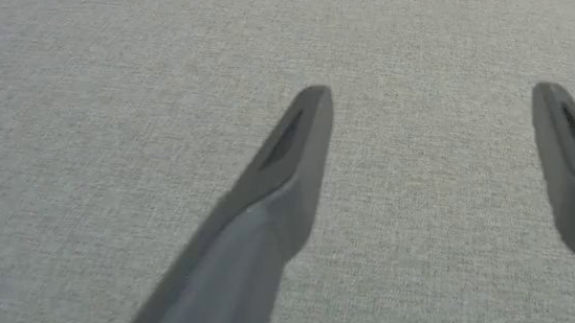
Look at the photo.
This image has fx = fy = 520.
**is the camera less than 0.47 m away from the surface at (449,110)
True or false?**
True

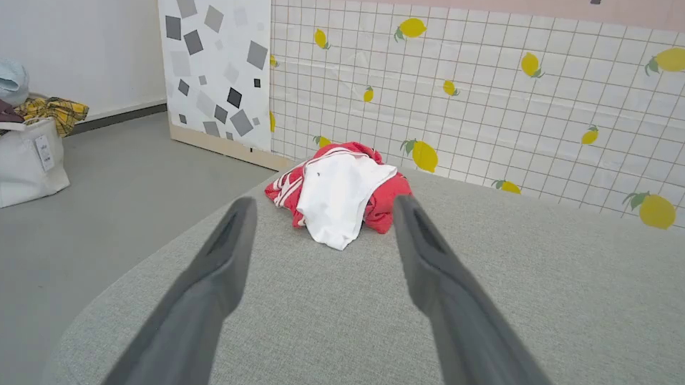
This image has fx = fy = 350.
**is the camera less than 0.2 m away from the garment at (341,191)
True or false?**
False

